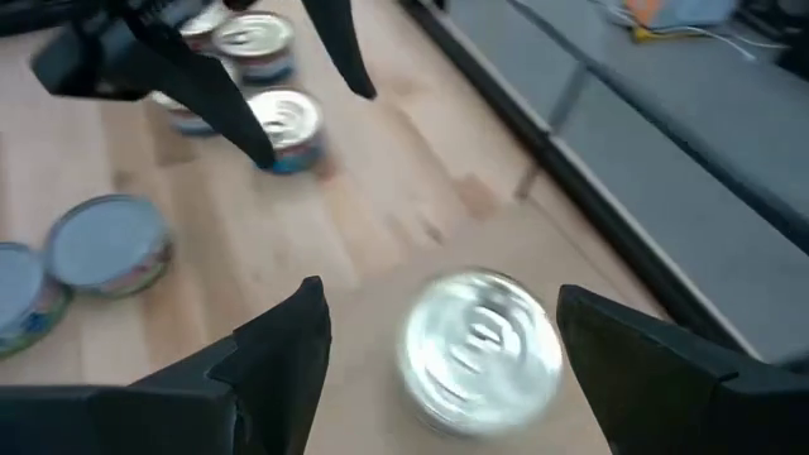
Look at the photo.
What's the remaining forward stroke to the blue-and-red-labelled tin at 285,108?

32.0 centimeters more.

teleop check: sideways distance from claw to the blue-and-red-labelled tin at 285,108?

Approximately 13.4 centimeters left.

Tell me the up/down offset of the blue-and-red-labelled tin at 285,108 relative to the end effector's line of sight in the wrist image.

Go 2.7 centimeters up.

